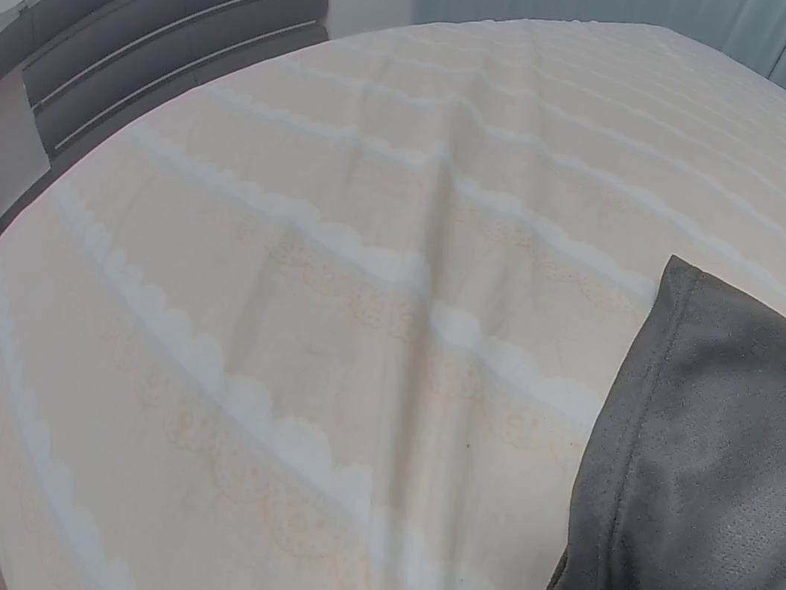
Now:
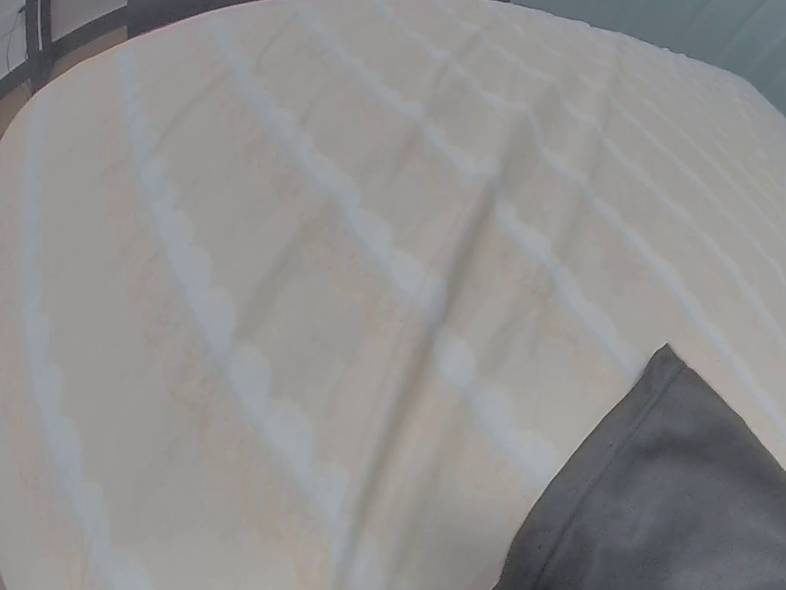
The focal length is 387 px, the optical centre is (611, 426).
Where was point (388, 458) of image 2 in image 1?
[412, 441]
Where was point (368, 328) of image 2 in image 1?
[359, 323]
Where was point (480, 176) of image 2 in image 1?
[432, 163]
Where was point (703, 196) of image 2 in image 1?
[660, 128]
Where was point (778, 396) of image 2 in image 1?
out of view
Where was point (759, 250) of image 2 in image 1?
[734, 163]
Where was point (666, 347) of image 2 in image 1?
[673, 259]
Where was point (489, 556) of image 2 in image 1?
[551, 516]
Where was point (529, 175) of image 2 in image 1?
[480, 151]
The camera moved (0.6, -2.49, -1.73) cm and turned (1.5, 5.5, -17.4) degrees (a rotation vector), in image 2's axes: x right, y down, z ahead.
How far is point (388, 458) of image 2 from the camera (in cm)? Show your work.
Same point in image 1: (412, 441)
Lens distortion: too large to triangulate
Estimated depth ~ 12.8 cm
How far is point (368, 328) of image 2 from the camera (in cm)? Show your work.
Same point in image 1: (359, 323)
Lens distortion: too large to triangulate
Estimated depth ~ 13.8 cm
